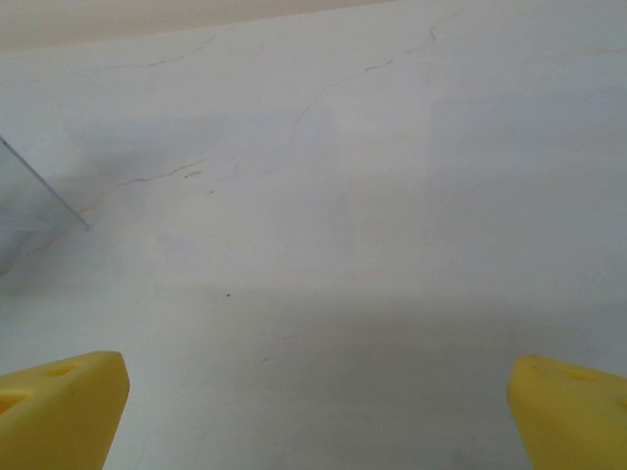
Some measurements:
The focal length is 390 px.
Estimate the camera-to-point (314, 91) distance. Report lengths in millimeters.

290 millimetres

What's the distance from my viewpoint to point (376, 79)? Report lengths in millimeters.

286 millimetres

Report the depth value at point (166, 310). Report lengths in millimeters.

193 millimetres

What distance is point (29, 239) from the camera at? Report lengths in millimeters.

246 millimetres

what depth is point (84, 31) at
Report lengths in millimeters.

433 millimetres

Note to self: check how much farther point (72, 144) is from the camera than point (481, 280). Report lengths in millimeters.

134 millimetres

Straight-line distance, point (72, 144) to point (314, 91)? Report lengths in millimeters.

199 millimetres

